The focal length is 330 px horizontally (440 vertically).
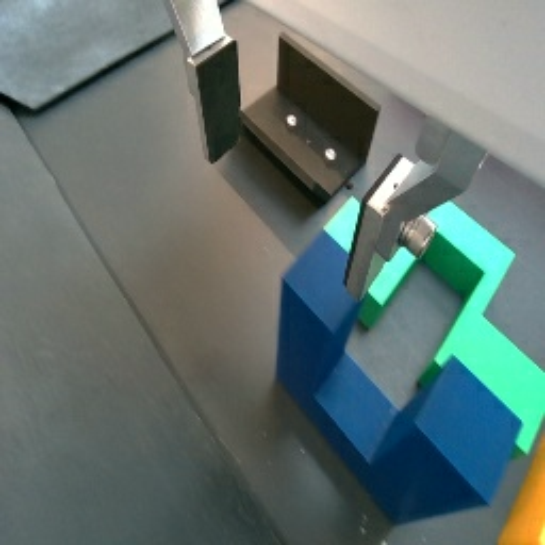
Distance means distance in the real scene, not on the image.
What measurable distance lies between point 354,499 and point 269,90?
0.986ft

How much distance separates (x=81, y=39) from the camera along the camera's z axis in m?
0.36

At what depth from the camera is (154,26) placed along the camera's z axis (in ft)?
1.31

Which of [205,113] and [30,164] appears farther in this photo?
[30,164]

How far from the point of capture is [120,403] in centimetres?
18.7

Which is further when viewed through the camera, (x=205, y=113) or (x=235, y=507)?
(x=235, y=507)

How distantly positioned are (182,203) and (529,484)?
0.29 metres

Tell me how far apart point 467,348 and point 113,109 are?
0.37 metres

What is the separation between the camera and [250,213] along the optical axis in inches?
11.69

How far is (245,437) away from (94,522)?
3.88 inches

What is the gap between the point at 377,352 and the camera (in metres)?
0.24

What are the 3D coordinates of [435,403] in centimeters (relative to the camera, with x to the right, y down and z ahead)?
(6.6, 3.8, 12.8)

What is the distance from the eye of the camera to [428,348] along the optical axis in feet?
0.81

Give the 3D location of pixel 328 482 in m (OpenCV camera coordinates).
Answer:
(0.039, 0.099, 0.208)

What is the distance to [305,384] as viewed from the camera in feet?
0.64

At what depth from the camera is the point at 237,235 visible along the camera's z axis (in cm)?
28.7

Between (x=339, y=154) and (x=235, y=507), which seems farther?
(x=339, y=154)
